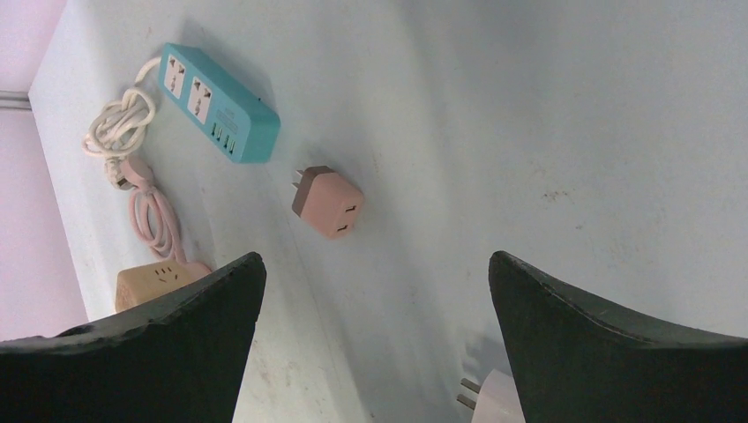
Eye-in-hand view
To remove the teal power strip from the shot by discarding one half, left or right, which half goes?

left

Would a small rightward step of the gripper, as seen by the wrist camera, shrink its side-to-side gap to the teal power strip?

no

